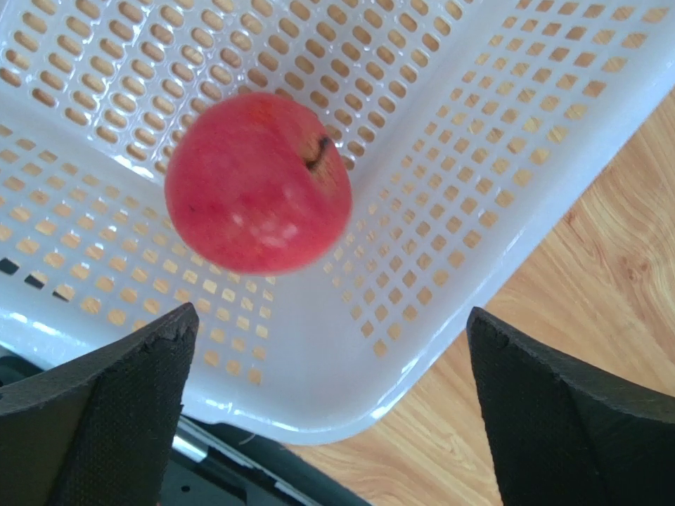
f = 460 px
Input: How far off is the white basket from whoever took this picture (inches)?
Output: 7.9
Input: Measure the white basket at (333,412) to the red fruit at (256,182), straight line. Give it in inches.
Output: 4.1
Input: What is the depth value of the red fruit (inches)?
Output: 7.2
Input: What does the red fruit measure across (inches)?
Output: 3.1
